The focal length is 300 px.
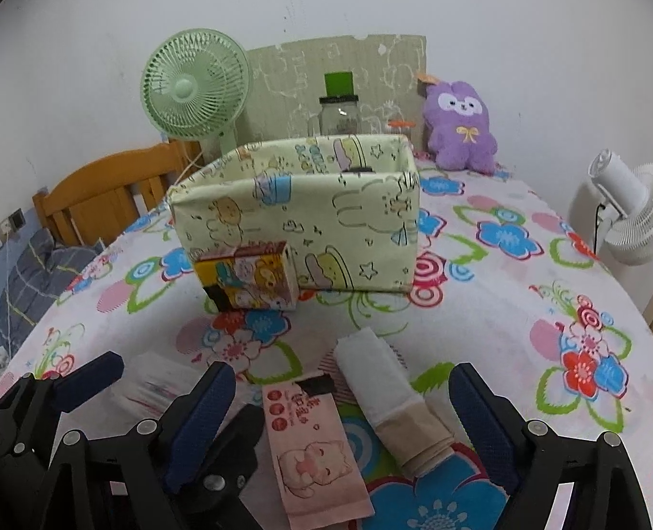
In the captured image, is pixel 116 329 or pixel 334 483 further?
pixel 116 329

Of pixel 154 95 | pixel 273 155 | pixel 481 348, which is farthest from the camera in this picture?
pixel 154 95

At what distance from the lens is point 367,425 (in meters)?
0.142

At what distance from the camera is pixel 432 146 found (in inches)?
19.81

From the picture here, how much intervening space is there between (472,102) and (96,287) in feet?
2.288

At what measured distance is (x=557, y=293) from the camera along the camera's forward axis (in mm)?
200

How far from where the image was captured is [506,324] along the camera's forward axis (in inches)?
7.29

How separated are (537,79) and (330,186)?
671 mm

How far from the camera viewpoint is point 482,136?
45.4 centimetres

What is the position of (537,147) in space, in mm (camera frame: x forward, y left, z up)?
(545, -506, 299)

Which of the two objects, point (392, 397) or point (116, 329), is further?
point (116, 329)

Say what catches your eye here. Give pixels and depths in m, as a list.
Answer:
- rolled white-and-beige sock [392, 401]: 0.139 m
- yellow carton [248, 281]: 0.209 m
- fabric bin [306, 219]: 0.204 m
- pink packet [313, 456]: 0.121 m

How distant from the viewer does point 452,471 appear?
11.1 centimetres

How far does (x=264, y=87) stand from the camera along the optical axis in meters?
0.584

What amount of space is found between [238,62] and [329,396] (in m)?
0.493

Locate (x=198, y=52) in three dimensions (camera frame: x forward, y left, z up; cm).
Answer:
(35.6, 21.1, 34.9)

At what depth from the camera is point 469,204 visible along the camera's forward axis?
35.7cm

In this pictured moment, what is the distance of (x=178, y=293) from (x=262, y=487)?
0.205 metres
